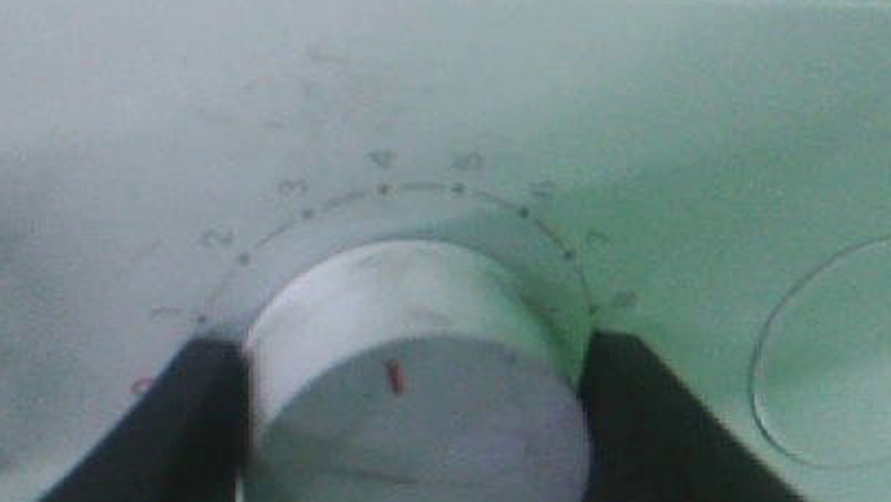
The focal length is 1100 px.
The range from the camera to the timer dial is 11 centimeters.
